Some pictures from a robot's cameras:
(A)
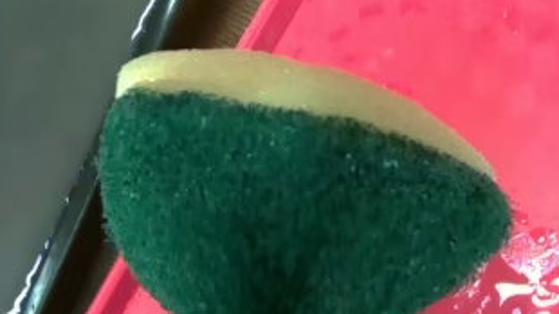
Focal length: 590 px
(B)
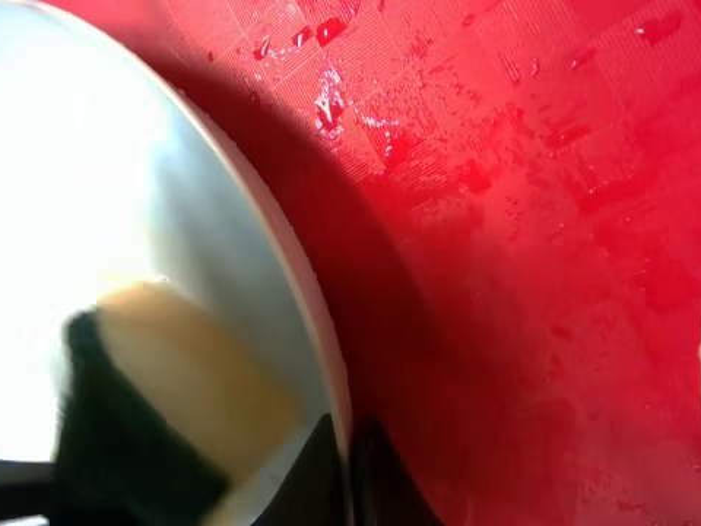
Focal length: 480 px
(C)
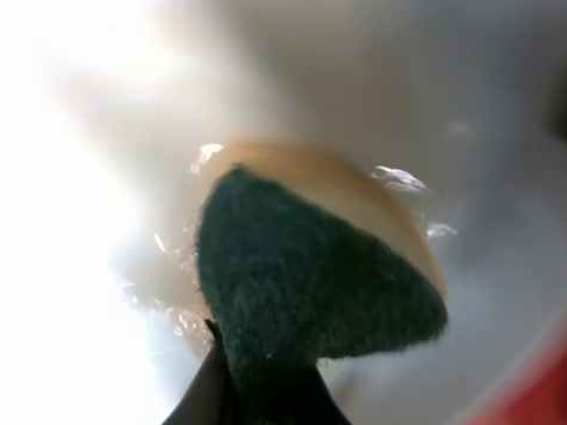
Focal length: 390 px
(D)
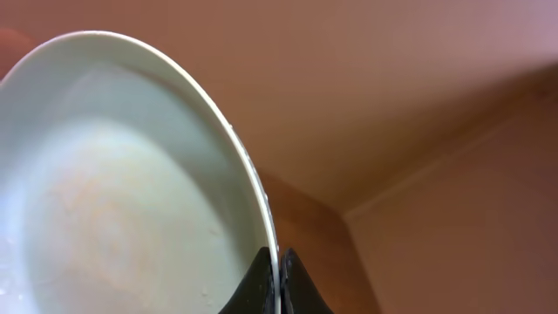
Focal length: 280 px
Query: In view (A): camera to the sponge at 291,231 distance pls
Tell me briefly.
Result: Around 7.1 cm.
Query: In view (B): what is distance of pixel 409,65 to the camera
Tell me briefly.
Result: 8.3 cm from the camera.
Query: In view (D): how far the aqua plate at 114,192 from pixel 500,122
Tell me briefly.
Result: approx 91.3 cm
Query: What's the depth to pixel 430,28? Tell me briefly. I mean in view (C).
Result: Close to 6.7 cm.
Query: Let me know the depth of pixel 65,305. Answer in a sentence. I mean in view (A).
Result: It's roughly 22.1 cm from the lens.
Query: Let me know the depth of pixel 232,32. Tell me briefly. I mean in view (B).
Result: Estimated at 9.5 cm.
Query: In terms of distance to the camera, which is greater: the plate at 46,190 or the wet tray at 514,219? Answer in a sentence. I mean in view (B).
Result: The plate is more distant.
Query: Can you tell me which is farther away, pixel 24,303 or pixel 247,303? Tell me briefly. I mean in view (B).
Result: Looks like pixel 24,303.
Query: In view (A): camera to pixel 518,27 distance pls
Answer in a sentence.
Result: Its depth is about 22.0 cm.
